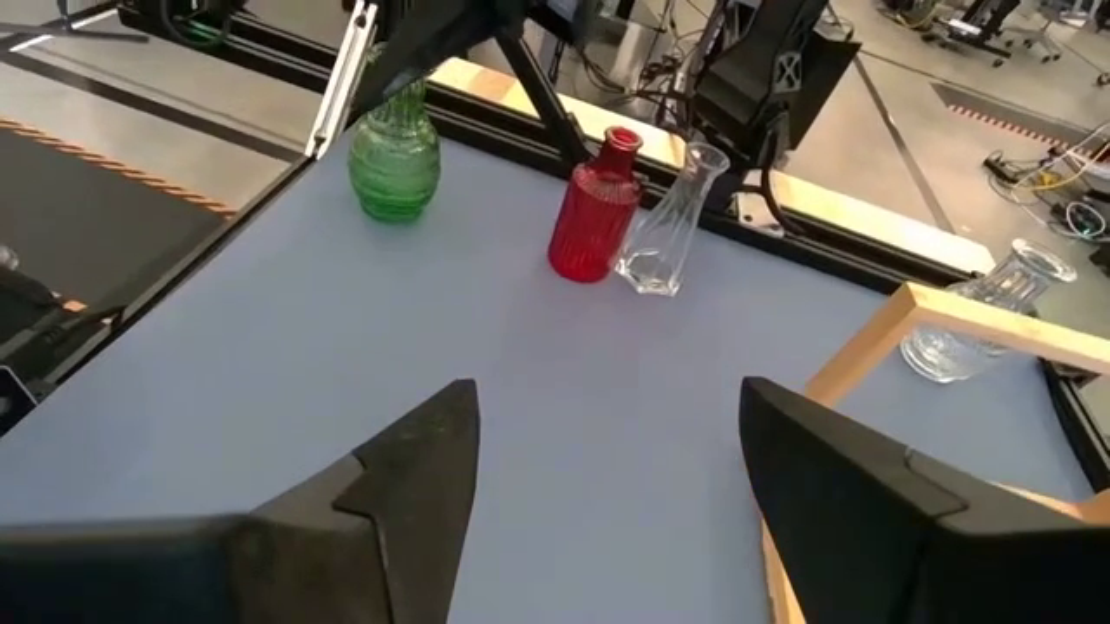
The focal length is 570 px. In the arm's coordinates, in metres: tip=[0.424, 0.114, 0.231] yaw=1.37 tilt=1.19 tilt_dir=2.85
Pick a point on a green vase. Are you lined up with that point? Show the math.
Green vase: pixel (394, 165)
Going straight down, the gripper lands: below the image
Gap right in the image ≈ -0.100 m
Gap up in the image ≈ 0.328 m
Image right, in the arm's axes = (cos(yaw), sin(yaw)) = (cos(1.37), sin(1.37)) = (0.199, 0.980)
Image up, in the arm's axes = (-sin(yaw), cos(yaw)) = (-0.980, 0.199)
Move = gap right × image right + gap up × image up = -0.100 × (0.199, 0.980) + 0.328 × (-0.980, 0.199) = (-0.341, -0.033) m
Goal = tip + move = (0.424, 0.114) + (-0.341, -0.033) = (0.083, 0.081) m
Distance to move = √((-0.341)² + (-0.033)²) = 0.343 m
Lined up (within 0.02 m)? 0.343 ≥ 0.02, so no
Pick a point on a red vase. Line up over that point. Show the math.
Red vase: pixel (597, 207)
Going straight down, the gripper lands: below the image
Gap right in the image ≈ 0.057 m
Gap up in the image ≈ 0.308 m
Image right, in the arm's axes = (cos(yaw), sin(yaw)) = (cos(1.37), sin(1.37)) = (0.199, 0.980)
Image up, in the arm's axes = (-sin(yaw), cos(yaw)) = (-0.980, 0.199)
Move = gap right × image right + gap up × image up = 0.057 × (0.199, 0.980) + 0.308 × (-0.980, 0.199) = (-0.290, 0.117) m
Goal = tip + move = (0.424, 0.114) + (-0.290, 0.117) = (0.134, 0.231) m
Distance to move = √((-0.290)² + 0.117²) = 0.313 m
Lined up before the move (within 0.02 m)? 0.313 ≥ 0.02, so no
